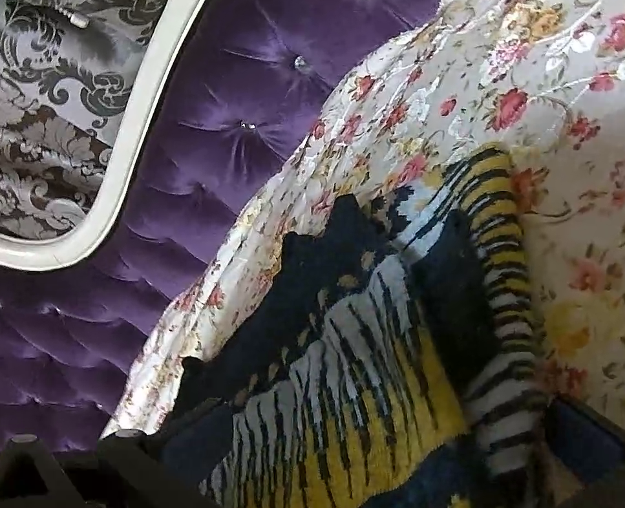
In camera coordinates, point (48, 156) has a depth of 0.624 meters.
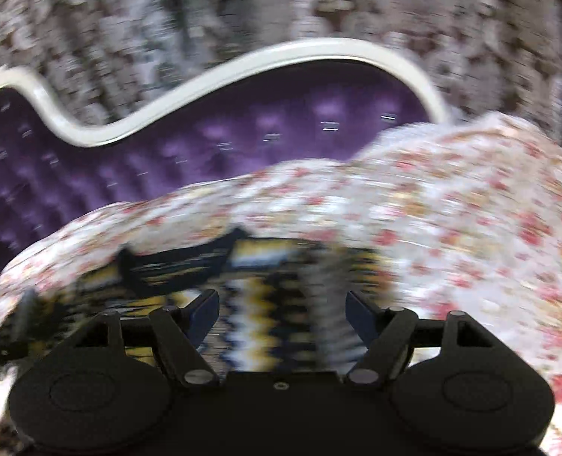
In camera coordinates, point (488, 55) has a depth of 0.314 meters.
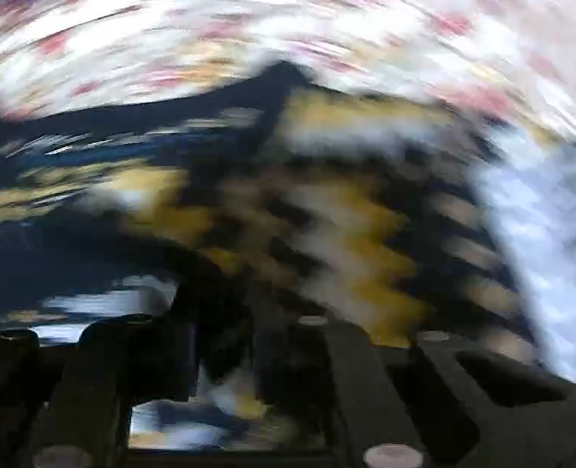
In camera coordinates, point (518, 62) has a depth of 0.244 meters.
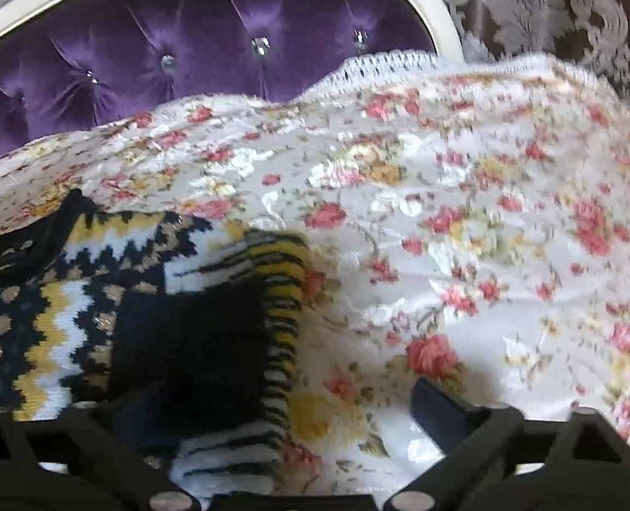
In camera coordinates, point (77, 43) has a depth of 0.321 meters.
